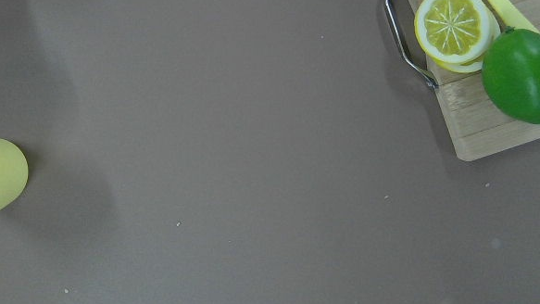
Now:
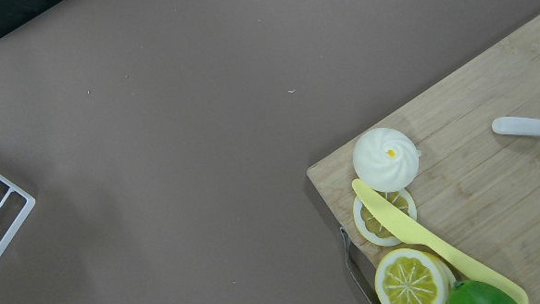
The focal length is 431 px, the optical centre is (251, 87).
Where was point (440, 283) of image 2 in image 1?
[485, 30]
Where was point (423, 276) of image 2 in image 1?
[470, 19]
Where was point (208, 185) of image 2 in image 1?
out of view
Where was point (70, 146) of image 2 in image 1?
out of view
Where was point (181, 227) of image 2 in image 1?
out of view
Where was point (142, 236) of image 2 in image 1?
out of view
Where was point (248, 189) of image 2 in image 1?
out of view
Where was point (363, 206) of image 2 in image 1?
out of view
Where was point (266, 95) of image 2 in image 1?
out of view
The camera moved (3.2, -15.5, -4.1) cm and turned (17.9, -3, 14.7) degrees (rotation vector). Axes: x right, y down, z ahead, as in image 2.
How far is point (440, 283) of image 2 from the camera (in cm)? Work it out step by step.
Same point in image 1: (485, 30)
Lens distortion: small
With the camera's turn undone = (485, 30) rotated by (-17.9, 3, -14.7) degrees = (506, 103)
Parallax in y = 103 - 283 = -180 px
Pixels from centre = 103 - 87 = 16 px
Depth = (focal length * move down - pixels from centre * move ahead) / parallax = (431 * (-15.5) - 16 * (-4.1)) / (-180) = (-6680.5 - (-65.6)) / (-180) = -6614.9 / (-180) = 36.7 cm
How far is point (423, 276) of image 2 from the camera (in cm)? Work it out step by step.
Same point in image 1: (470, 19)
Lens distortion: small
With the camera's turn undone = (470, 19) rotated by (-17.9, 3, -14.7) degrees = (487, 96)
Parallax in y = 96 - 276 = -180 px
Pixels from centre = 96 - 87 = 9 px
Depth = (focal length * move down - pixels from centre * move ahead) / parallax = (431 * (-15.5) - 9 * (-4.1)) / (-180) = (-6680.5 - (-36.9)) / (-180) = -6643.6 / (-180) = 36.9 cm
